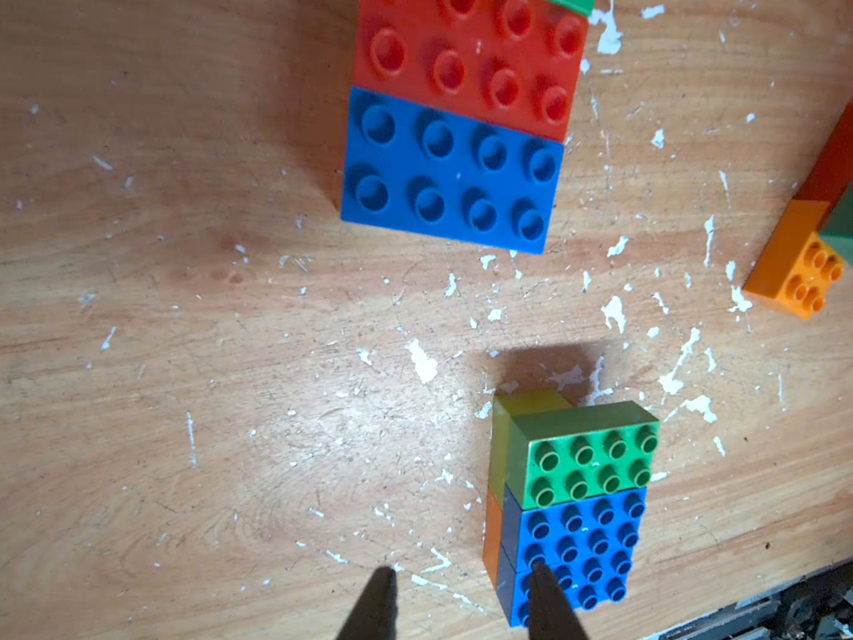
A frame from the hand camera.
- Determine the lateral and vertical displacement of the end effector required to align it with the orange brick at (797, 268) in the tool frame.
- Right: 16.7 cm and up: 3.1 cm.
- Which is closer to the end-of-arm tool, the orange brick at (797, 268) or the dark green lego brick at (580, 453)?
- The dark green lego brick.
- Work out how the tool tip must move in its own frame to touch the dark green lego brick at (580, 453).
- Right: 4.9 cm, down: 2.3 cm and forward: 7.3 cm.
